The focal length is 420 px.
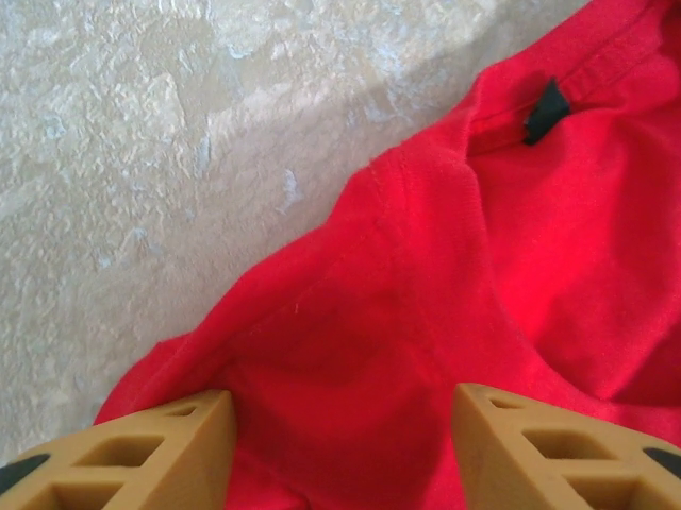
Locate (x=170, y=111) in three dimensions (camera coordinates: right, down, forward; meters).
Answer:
(-0.046, -0.039, 0.115)

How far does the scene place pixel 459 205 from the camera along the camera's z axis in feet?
0.317

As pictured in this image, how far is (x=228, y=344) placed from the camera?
0.288 feet

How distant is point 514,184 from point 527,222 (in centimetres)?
1.2

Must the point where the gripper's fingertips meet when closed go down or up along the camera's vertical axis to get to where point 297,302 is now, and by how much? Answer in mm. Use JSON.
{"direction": "up", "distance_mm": 23}

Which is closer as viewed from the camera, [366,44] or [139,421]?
[139,421]

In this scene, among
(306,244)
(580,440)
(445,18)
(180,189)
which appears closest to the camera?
(580,440)

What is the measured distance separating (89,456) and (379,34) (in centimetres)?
13.5

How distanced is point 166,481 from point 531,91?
0.139 metres

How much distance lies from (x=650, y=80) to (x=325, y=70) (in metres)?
0.103

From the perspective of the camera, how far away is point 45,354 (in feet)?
0.345

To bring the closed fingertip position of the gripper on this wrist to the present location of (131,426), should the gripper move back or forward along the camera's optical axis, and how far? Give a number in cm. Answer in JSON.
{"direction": "back", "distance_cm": 2.0}

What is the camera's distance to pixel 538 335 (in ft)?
0.383

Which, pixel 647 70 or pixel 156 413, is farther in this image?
pixel 647 70

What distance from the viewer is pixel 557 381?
0.105 metres

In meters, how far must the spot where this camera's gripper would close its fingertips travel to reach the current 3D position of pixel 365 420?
0.007

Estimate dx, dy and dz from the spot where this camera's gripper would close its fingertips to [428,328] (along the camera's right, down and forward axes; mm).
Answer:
(21, -16, 3)

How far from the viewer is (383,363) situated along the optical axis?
0.316 ft

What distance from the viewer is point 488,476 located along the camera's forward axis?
72mm

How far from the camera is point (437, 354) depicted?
0.319ft

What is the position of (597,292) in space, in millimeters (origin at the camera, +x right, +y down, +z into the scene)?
(76, 12, 120)

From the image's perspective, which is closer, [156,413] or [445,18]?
[156,413]

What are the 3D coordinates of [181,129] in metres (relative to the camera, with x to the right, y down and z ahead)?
(-0.043, -0.035, 0.116)

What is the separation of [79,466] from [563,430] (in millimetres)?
78

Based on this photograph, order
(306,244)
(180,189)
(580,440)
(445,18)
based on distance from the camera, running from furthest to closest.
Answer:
(445,18) → (180,189) → (306,244) → (580,440)

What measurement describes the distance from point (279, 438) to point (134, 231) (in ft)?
0.217

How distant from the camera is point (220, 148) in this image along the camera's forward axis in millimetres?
119
